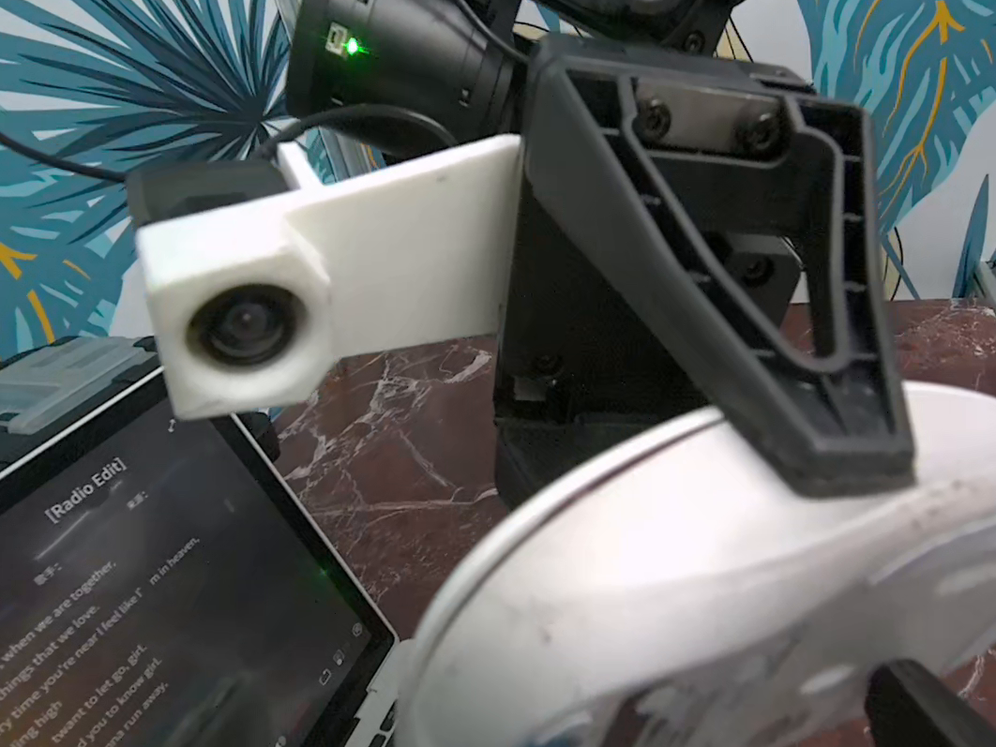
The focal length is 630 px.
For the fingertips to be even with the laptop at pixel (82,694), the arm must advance 4.3 in.
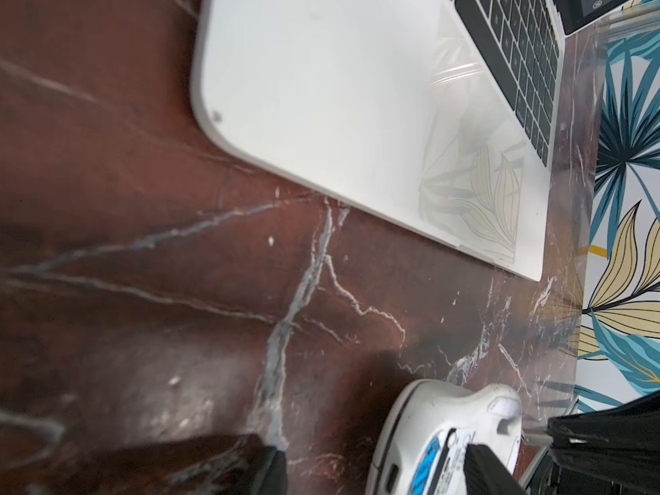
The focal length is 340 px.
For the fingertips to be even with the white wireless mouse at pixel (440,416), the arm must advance 0.9 in.
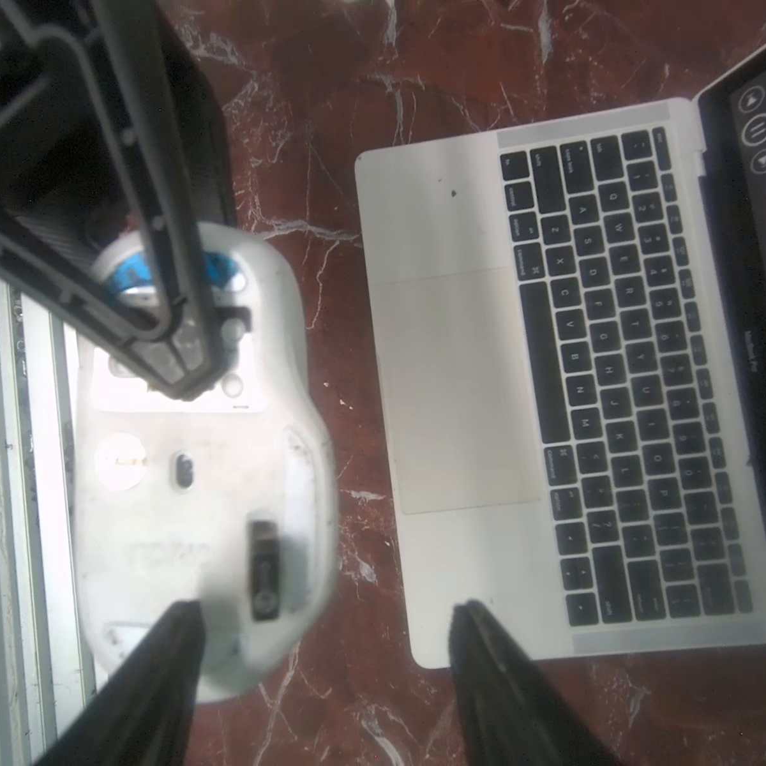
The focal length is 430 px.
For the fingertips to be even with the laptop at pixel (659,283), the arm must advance 7.8 in.
